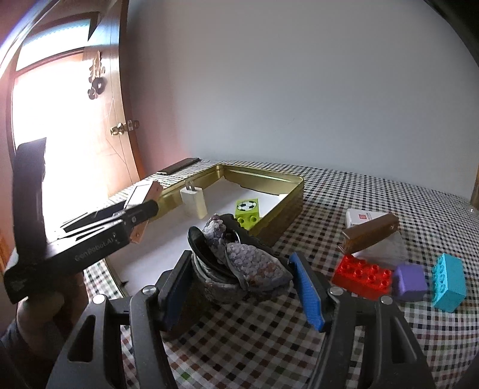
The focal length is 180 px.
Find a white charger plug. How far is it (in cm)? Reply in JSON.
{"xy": [194, 201], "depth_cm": 27.4}
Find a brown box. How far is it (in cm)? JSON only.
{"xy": [371, 232], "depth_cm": 15.0}
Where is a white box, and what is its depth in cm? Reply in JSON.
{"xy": [359, 217], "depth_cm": 21.1}
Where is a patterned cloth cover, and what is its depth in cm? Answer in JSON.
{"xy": [239, 266], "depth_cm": 9.4}
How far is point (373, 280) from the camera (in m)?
0.130
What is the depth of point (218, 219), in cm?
12.3
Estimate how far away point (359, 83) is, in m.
0.308
